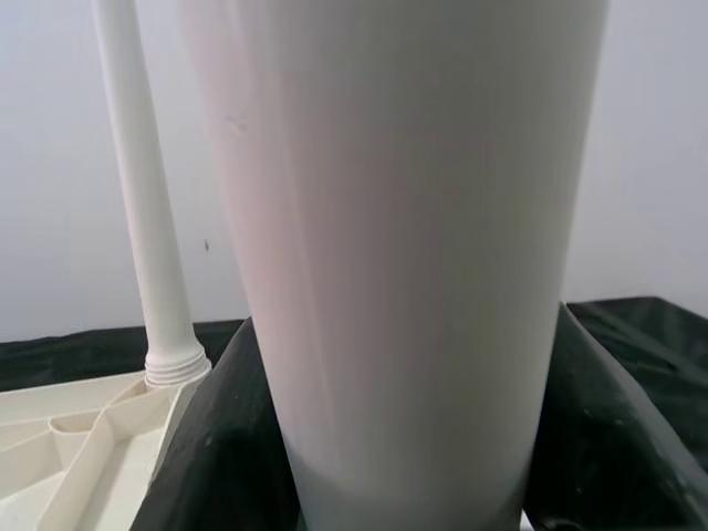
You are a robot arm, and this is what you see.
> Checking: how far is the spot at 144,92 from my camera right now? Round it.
34cm
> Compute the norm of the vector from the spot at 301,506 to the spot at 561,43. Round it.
7cm
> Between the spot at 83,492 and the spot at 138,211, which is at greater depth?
the spot at 138,211
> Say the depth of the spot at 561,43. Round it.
5cm
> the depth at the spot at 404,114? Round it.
5cm
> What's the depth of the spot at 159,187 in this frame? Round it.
38cm
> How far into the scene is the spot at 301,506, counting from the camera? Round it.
7cm
